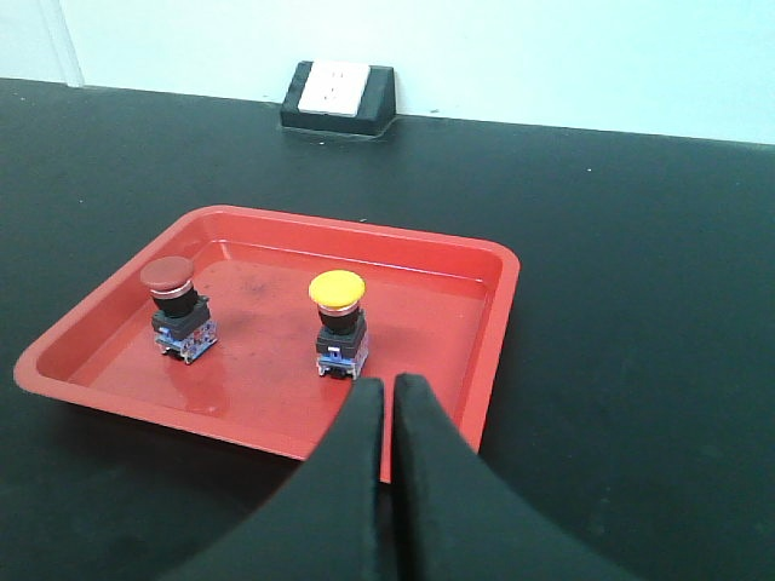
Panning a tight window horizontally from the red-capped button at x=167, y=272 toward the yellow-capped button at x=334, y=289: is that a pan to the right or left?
Right
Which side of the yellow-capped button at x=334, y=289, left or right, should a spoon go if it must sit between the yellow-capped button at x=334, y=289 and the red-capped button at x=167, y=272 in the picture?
Left
